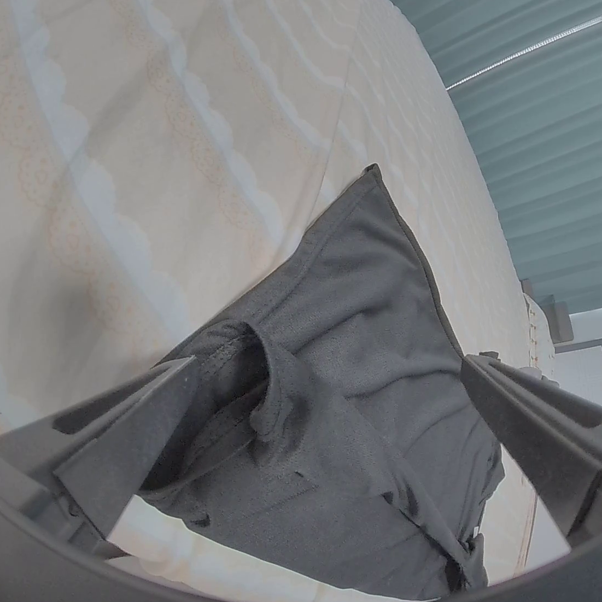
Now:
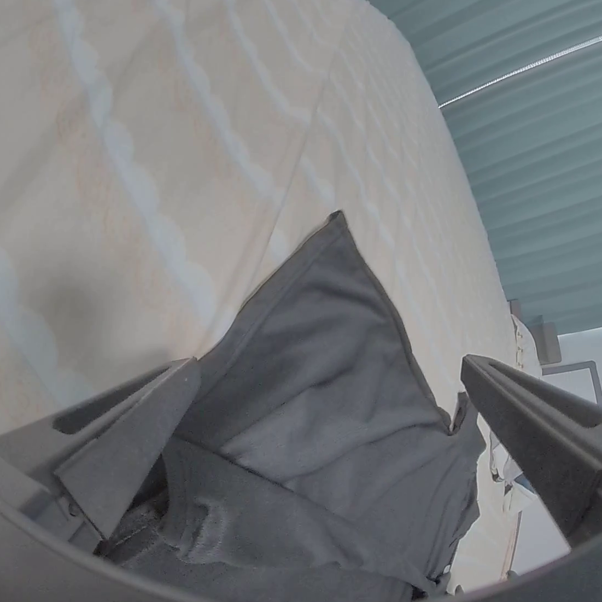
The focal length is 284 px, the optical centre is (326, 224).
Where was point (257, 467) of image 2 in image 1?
[324, 379]
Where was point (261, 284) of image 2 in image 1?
[315, 218]
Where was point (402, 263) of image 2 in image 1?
[425, 223]
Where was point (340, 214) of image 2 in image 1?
[375, 166]
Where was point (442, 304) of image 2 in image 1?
[460, 267]
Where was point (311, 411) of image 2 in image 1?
[363, 336]
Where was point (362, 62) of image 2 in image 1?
[375, 44]
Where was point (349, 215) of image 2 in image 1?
[381, 169]
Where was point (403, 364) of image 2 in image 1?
[432, 312]
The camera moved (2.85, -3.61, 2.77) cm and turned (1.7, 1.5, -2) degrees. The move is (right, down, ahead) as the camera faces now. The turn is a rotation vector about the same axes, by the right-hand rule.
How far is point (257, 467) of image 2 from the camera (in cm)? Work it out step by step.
Same point in image 1: (324, 379)
Lens distortion: too large to triangulate
Depth by eye ≈ 12.0 cm
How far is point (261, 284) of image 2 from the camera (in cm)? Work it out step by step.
Same point in image 1: (315, 218)
Lens distortion: small
Corrected for the turn = (315, 218) rotated by (-1.7, -1.5, 2) degrees = (308, 226)
Parallax in y = 226 - 284 = -58 px
Pixels from centre = 226 - 224 = 2 px
Depth = (focal length * move down - pixels from centre * move ahead) / parallax = (284 * (-3.61) - 2 * 2.77) / (-58) = (-1025.24 - 5.54) / (-58) = -1030.78 / (-58) = 17.8 cm
